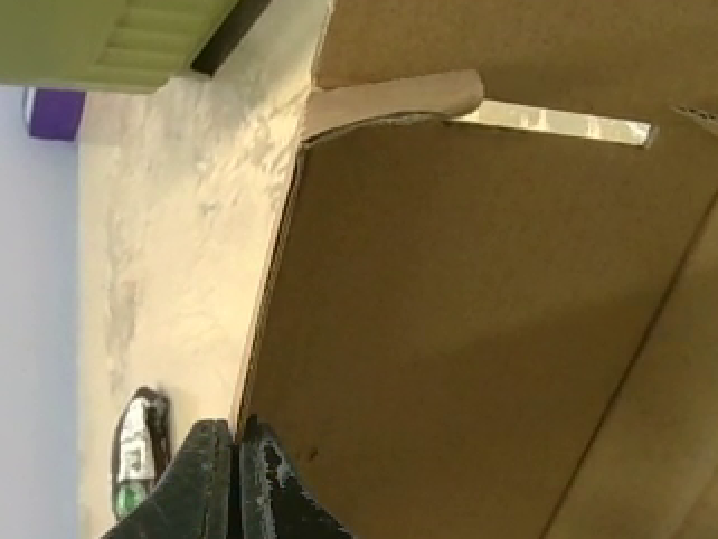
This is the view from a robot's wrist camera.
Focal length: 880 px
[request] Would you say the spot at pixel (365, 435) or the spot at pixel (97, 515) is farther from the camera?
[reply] The spot at pixel (97, 515)
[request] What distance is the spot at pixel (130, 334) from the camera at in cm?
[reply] Roughly 53.7 cm
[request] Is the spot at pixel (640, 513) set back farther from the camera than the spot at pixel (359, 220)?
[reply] Yes
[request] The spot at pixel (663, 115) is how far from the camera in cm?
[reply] Roughly 15.0 cm
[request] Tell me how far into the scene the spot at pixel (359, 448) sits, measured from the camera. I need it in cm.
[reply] Roughly 16.2 cm
